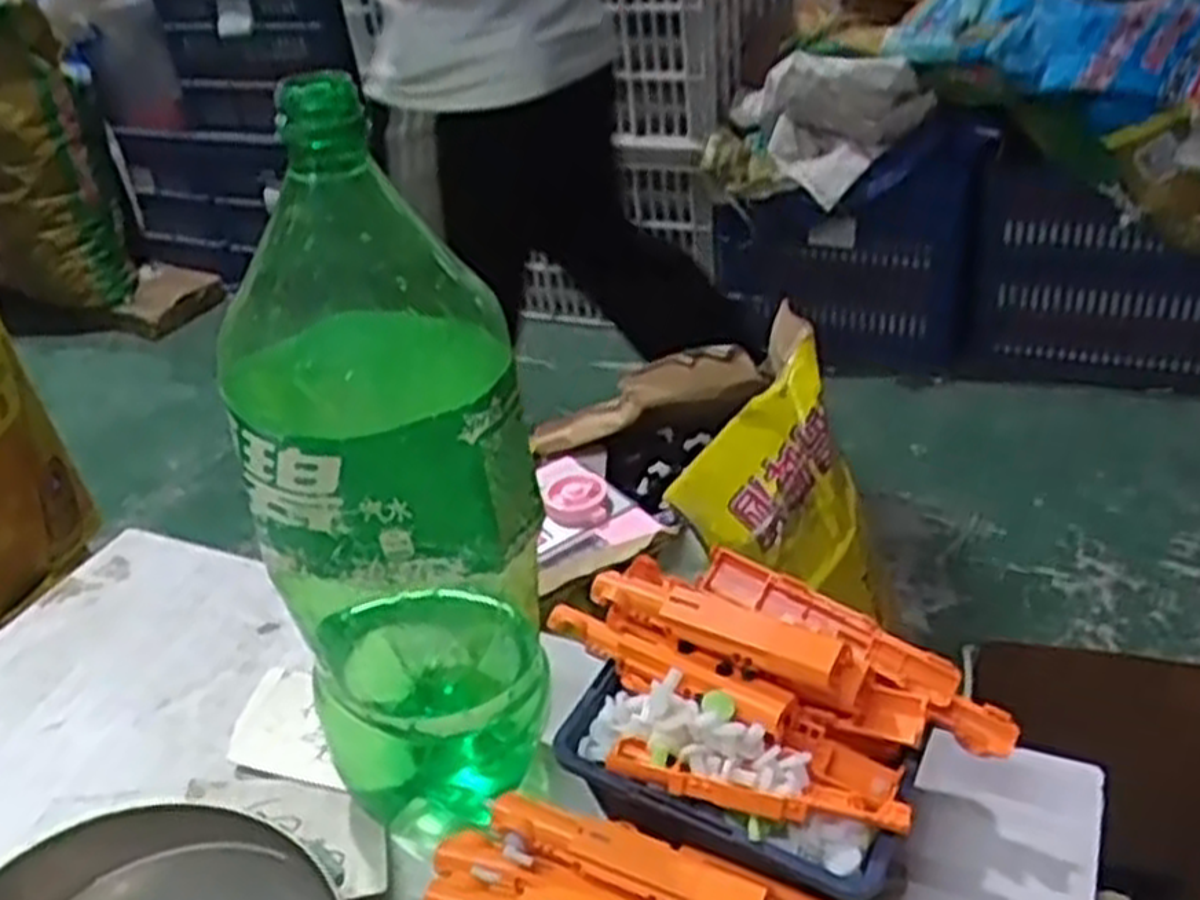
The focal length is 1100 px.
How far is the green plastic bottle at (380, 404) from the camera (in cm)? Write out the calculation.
Edge pixels: (294, 76), (477, 824)
Actual span ≈ 31.9 cm
Span in pixels = sqrt((477 - 294)^2 + (824 - 76)^2) = 770 px
Depth = focal length * actual span / span in pixels = 1100 * 31.9 / 770 = 45.6 cm
